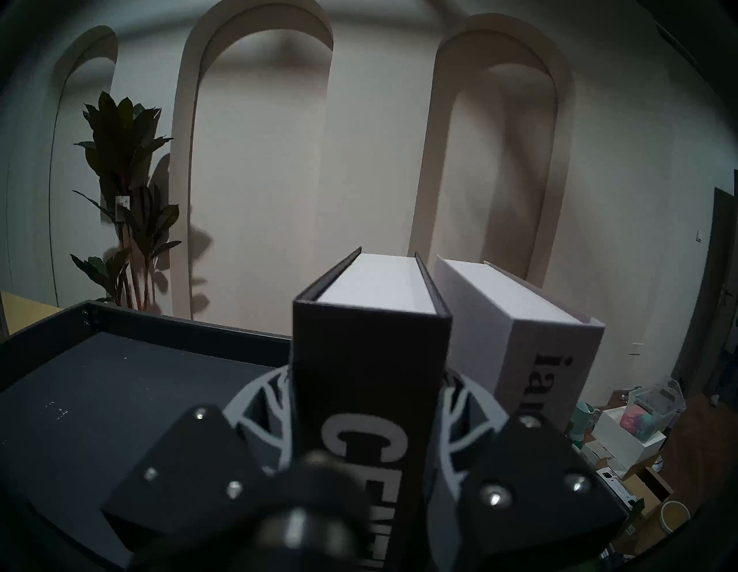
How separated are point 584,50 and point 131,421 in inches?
88.38

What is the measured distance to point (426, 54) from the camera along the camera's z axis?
46.89 inches

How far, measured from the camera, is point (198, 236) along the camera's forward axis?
5.296 feet

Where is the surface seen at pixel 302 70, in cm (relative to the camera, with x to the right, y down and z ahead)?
(-33.7, -116.6, 137.0)

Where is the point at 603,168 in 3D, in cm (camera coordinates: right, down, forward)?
(130.3, -64.7, 131.0)

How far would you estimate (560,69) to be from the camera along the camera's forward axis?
4.106 feet

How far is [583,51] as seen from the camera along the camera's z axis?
114.3 centimetres

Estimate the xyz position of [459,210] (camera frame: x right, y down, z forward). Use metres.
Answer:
(0.538, -0.433, 1.573)

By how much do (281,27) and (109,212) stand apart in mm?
1349

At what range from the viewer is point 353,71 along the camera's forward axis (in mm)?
1215

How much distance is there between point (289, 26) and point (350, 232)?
47.69 inches

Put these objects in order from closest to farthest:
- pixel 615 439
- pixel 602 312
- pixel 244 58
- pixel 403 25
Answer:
pixel 615 439, pixel 403 25, pixel 244 58, pixel 602 312

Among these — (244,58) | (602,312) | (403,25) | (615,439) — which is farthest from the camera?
(602,312)

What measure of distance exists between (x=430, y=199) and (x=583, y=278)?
0.992m

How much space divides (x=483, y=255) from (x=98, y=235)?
97.39 inches

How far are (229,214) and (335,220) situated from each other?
671 mm

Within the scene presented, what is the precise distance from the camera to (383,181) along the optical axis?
1.350m

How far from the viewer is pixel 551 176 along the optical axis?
1.472m

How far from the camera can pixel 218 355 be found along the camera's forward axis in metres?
0.410

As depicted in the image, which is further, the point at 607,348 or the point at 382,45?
the point at 607,348

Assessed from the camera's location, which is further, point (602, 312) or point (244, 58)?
point (602, 312)

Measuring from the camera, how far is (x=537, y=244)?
5.141 ft

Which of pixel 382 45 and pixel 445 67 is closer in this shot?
pixel 382 45
